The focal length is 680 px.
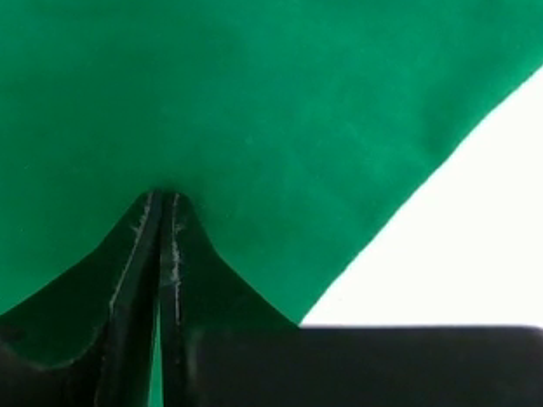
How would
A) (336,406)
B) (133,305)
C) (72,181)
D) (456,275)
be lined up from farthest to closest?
1. (456,275)
2. (72,181)
3. (133,305)
4. (336,406)

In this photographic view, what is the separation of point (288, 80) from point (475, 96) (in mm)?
39

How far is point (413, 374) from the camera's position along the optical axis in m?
0.035

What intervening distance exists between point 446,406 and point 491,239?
0.138 metres

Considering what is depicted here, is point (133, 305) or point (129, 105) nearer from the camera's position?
point (133, 305)

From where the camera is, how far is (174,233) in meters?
0.120

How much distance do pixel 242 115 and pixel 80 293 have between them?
61mm

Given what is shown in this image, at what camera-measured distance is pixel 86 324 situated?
0.262ft

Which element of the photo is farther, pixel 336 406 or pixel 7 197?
pixel 7 197

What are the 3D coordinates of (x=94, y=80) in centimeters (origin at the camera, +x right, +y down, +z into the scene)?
(-3.5, -2.4, 12.9)

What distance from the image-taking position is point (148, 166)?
143 mm

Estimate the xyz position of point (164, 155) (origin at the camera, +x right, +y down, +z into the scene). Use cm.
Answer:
(-2.3, -1.0, 14.3)

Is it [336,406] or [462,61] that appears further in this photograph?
[462,61]

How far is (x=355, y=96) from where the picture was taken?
14.1 centimetres

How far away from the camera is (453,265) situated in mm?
171

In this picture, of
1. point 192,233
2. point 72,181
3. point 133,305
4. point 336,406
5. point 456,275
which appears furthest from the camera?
point 456,275

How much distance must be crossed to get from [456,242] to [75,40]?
0.324 feet

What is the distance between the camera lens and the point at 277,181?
150 millimetres

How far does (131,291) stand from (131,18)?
0.057 meters

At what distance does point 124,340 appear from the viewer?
3.00 inches

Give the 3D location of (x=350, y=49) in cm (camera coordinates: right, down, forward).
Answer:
(1.5, -3.1, 13.6)

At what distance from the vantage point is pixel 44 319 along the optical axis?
81mm

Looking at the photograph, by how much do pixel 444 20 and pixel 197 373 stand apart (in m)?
0.114
